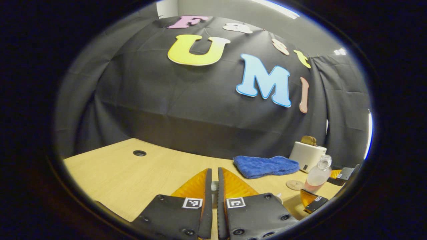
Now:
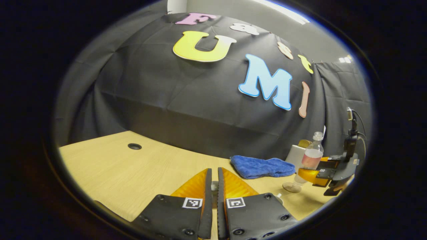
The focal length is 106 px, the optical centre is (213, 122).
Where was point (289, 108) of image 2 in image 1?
[289, 105]
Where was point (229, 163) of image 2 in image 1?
[232, 164]
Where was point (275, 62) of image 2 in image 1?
[271, 60]
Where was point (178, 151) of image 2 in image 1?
[182, 155]
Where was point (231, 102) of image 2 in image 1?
[230, 104]
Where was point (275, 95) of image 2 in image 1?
[274, 93]
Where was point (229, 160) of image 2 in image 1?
[232, 161]
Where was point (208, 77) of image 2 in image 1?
[205, 81]
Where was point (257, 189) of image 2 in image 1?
[257, 189]
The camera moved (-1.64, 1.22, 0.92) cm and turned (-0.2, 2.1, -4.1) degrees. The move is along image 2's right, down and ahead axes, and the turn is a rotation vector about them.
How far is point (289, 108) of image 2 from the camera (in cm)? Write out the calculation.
In image 1: (289, 105)
Lens distortion: too large to triangulate
Depth ≈ 55.7 cm
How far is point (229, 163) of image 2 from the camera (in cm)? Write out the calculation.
In image 1: (232, 164)
Lens distortion: too large to triangulate
Depth ≈ 46.5 cm
